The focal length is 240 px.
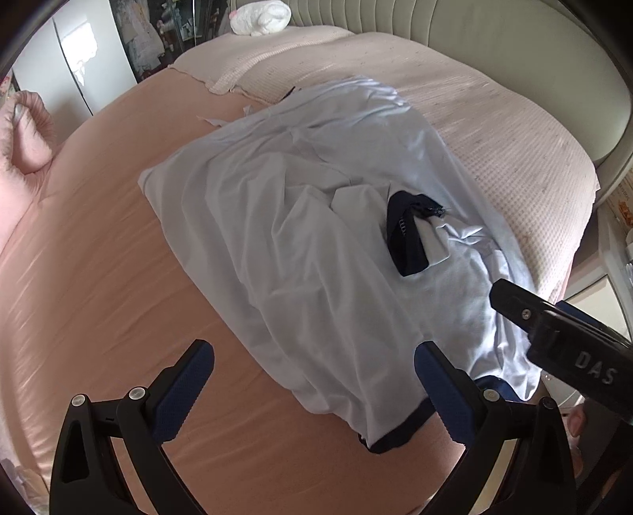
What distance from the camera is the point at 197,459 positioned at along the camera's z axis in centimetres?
13.9

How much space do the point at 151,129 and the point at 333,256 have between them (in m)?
0.48

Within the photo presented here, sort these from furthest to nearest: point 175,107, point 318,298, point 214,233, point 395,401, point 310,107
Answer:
point 175,107 > point 310,107 > point 214,233 > point 318,298 > point 395,401

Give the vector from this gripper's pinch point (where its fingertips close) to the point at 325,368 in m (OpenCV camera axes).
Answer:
(0.007, 0.028, 0.017)

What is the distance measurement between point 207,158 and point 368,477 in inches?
13.77

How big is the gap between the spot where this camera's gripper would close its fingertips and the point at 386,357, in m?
0.05

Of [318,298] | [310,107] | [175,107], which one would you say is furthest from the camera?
[175,107]

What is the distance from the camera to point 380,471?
13.6 centimetres

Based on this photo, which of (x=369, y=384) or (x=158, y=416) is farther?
(x=369, y=384)

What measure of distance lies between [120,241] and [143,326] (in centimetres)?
13.0

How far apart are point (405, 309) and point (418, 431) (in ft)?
0.33

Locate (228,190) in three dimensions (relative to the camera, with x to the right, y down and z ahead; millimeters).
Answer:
(-80, -75, 210)

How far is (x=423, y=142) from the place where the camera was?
0.21 m

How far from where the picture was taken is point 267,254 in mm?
187

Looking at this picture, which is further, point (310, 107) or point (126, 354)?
point (310, 107)

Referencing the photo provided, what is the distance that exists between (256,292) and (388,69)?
0.39m

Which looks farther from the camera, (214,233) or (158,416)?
(214,233)

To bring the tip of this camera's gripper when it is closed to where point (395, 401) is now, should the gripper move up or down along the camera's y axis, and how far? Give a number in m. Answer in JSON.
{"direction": "down", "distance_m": 0.044}

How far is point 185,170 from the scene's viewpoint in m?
0.24

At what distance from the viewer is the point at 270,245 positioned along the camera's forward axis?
189mm

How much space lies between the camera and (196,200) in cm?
21.9

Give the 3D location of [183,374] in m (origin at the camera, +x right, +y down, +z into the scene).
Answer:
(-0.051, 0.041, 0.080)

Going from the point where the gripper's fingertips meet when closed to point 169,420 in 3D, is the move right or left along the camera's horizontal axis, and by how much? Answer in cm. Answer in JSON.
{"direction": "left", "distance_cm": 5.1}

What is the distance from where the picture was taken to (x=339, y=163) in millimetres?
225

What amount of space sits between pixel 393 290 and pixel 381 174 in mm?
120

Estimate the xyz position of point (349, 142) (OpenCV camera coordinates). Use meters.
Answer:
(0.037, -0.133, 0.229)

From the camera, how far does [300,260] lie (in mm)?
173
